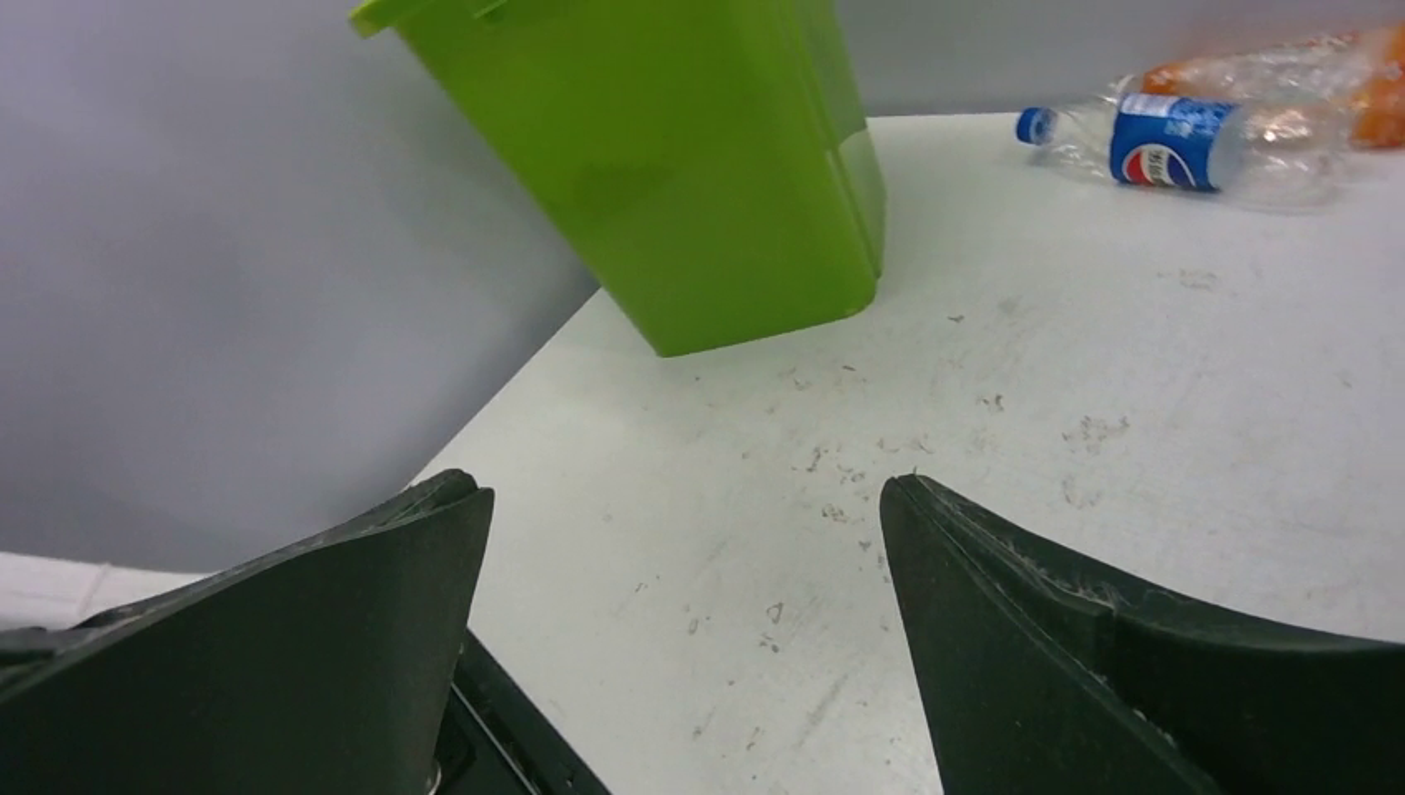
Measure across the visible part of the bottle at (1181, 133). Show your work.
True size ≈ 6.3 cm
Edges: (1178, 187), (1183, 98)
Size in the image = sqrt((1183 - 1178)^2 + (187 - 98)^2) = 89 px
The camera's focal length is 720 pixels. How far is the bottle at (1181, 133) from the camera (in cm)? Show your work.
Depth = focal length * true size / size in the image = 720 * 6.3 / 89 = 51.0 cm
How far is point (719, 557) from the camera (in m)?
0.518
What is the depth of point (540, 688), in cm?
51.3
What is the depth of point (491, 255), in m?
0.821
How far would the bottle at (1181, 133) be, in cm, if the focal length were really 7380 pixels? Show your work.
Depth = focal length * true size / size in the image = 7380 * 6.3 / 89 = 522.4 cm
